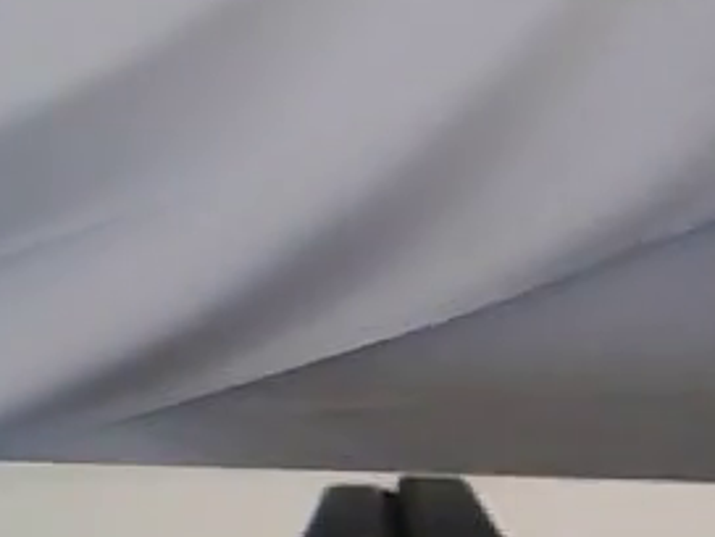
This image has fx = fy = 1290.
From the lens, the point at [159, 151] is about 860 mm away.
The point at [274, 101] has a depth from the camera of 855 mm.
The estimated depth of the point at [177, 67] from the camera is 837 mm.
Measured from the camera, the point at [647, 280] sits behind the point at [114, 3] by 166 mm.
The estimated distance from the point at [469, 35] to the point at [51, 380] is 379 mm.
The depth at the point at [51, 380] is 924 mm.
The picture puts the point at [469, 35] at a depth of 858 mm.
